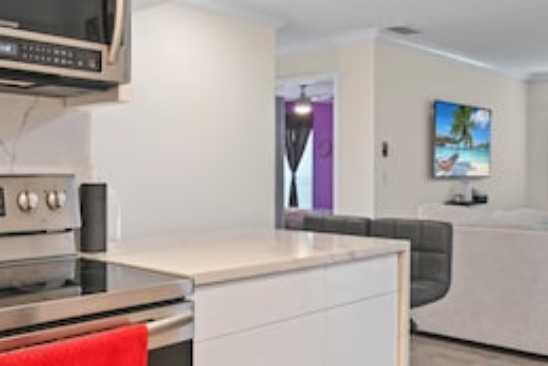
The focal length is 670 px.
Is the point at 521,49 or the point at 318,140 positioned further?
the point at 318,140

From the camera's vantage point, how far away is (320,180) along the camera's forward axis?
33.3 ft

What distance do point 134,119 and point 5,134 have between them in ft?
5.48

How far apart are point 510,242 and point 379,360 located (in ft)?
6.87

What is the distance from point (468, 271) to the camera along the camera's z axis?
4.57m

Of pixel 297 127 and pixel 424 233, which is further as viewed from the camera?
pixel 297 127

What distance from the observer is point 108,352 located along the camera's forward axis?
1.46 m

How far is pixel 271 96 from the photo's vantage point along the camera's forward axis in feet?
15.5

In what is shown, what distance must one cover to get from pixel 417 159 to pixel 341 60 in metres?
1.27

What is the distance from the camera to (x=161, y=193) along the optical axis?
152 inches

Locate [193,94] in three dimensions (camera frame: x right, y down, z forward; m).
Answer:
(-0.50, -0.55, 4.09)

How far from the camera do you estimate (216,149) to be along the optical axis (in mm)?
4229

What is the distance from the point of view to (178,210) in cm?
396

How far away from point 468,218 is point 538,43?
8.04 ft

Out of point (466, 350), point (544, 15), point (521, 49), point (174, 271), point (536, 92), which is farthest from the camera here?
point (536, 92)

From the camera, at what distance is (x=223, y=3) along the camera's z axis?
447 centimetres

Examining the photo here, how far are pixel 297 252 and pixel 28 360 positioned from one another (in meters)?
1.09

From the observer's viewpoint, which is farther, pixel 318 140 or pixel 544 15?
pixel 318 140

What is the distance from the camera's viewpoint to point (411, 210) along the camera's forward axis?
21.5 ft

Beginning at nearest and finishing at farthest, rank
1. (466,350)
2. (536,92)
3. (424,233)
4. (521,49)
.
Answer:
(424,233)
(466,350)
(521,49)
(536,92)

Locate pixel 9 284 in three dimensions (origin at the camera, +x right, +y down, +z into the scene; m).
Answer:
(-0.67, 0.26, 1.65)

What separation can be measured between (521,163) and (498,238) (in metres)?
4.81

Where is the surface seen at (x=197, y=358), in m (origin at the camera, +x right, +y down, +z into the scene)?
(-0.21, 0.47, 1.79)
